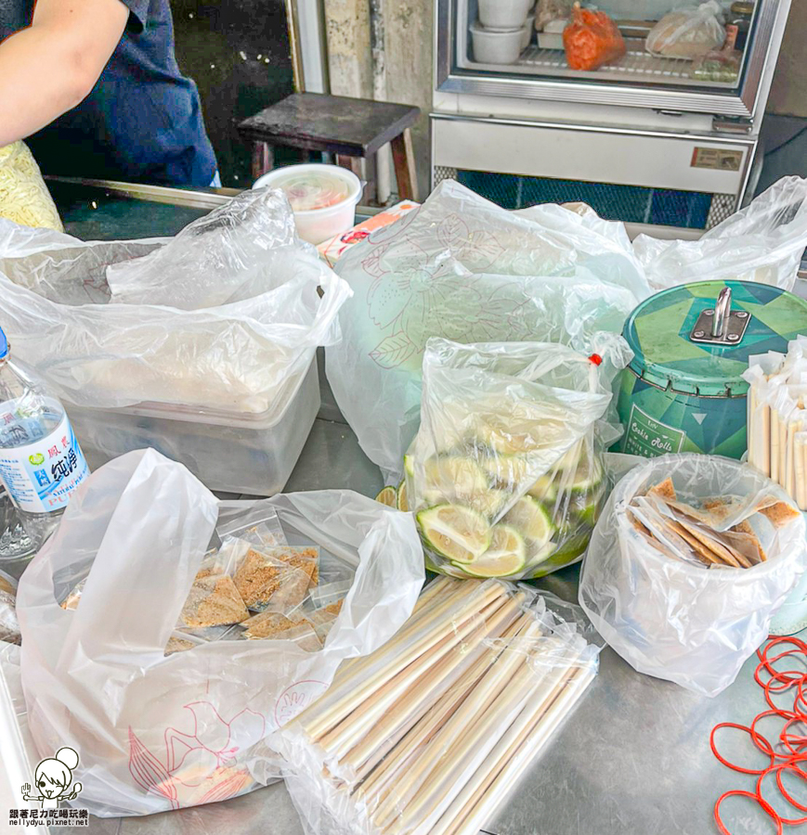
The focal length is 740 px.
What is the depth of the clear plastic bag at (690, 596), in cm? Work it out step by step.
Opposite edges: (746, 463), (630, 666)
Real size ≈ 19.3 cm
Size in pixels = √((746 - 630)² + (666 - 463)²) = 234 px
Distance from the camera = focal length · real size / size in pixels = 740 · 19.3 / 234 = 61.0 cm
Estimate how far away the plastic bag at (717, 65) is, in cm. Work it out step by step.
Opposite edges: (692, 67), (740, 67)
Real size ≈ 14.1 cm
Size in pixels = 740 - 692 = 48 px
Distance from the camera = focal length · real size / size in pixels = 740 · 14.1 / 48 = 217.4 cm
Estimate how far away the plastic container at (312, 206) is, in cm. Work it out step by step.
Opposite edges: (252, 187), (362, 187)
Real size ≈ 17.0 cm
Size in pixels = 362 - 252 = 110 px
Distance from the camera = focal length · real size / size in pixels = 740 · 17.0 / 110 = 114.4 cm
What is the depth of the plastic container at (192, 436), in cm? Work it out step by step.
Opposite edges: (81, 448), (320, 401)
Real size ≈ 26.4 cm
Size in pixels = √((320 - 81)² + (448 - 401)²) = 244 px
Distance from the camera = focal length · real size / size in pixels = 740 · 26.4 / 244 = 80.1 cm
